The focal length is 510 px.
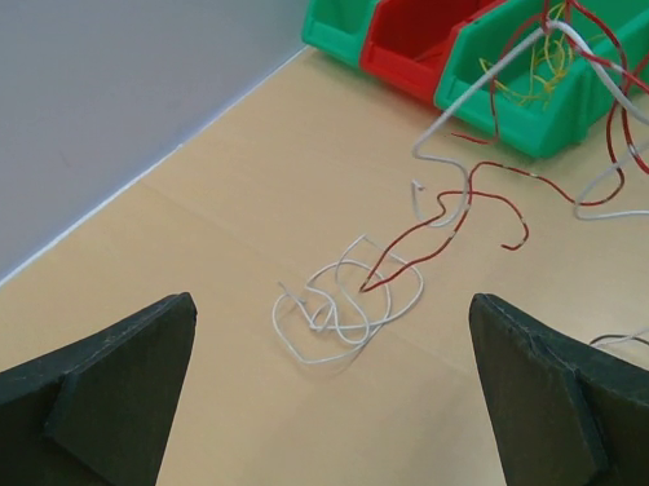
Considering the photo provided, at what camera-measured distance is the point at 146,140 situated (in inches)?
22.28

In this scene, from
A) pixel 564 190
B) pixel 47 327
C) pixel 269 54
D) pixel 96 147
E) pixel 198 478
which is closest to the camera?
pixel 198 478

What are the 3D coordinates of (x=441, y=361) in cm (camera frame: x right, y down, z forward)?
(7.5, 7.6, 32.1)

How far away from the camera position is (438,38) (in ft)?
1.860

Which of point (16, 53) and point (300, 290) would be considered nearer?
point (300, 290)

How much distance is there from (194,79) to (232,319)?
314 mm

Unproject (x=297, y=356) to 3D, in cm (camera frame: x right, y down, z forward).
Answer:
(-1.8, 7.9, 35.3)

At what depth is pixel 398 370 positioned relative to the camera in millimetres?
326

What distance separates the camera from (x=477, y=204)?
0.402 metres

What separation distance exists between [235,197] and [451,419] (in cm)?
29.6

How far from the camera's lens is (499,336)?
12.2cm

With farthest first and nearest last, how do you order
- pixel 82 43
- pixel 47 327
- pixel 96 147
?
pixel 96 147 > pixel 82 43 > pixel 47 327

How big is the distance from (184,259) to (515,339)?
384 mm

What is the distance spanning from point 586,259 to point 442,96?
7.70 inches

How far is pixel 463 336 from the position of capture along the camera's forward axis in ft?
1.076

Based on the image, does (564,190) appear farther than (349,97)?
No

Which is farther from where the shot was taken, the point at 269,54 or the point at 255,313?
the point at 269,54

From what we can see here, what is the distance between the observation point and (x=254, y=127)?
570 millimetres

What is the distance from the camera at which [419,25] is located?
0.545 meters

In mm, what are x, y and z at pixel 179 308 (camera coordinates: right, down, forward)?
(-40, 18, 141)

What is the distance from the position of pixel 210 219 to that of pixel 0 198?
0.643 feet

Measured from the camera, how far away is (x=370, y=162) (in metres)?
0.474

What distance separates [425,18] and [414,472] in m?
0.462
